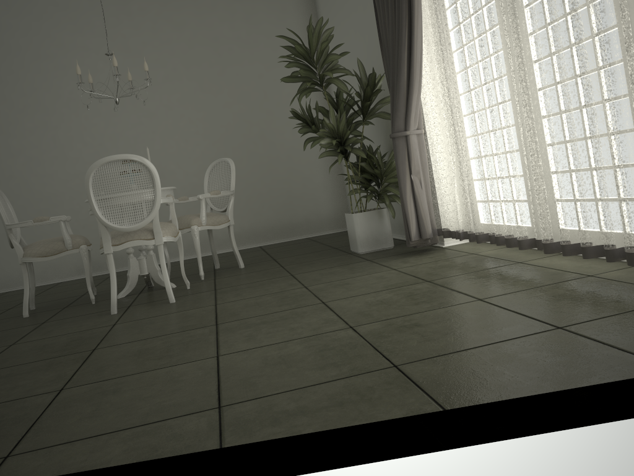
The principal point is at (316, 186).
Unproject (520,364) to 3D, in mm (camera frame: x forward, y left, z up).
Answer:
(1656, -616, -540)

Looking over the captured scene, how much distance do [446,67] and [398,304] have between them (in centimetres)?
176

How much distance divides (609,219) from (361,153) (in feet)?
7.90

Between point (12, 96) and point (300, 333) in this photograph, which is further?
point (12, 96)

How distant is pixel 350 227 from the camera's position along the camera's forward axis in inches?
192

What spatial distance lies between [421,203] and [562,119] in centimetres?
168

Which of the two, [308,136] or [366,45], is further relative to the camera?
[308,136]

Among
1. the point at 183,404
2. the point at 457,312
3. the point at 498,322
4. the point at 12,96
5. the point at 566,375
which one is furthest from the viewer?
the point at 12,96

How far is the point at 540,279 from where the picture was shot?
2722 millimetres

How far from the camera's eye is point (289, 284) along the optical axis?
3.76 m

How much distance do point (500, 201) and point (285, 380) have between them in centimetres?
190

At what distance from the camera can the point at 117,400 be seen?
1.93 metres

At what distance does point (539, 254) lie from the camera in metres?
3.38

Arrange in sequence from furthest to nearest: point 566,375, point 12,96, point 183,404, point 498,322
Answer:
1. point 12,96
2. point 498,322
3. point 183,404
4. point 566,375

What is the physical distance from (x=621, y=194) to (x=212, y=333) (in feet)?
6.42

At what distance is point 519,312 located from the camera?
2213 millimetres

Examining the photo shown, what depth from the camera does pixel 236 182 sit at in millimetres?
7061

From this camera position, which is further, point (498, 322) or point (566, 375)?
point (498, 322)

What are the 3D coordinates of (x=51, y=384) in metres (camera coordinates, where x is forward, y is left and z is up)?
(2.26, 1.10, -0.82)

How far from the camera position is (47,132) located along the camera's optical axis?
665cm

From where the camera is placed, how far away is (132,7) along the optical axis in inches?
271

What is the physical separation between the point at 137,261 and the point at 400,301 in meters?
2.64

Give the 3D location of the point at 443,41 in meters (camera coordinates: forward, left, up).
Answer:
(3.67, -0.85, 0.97)
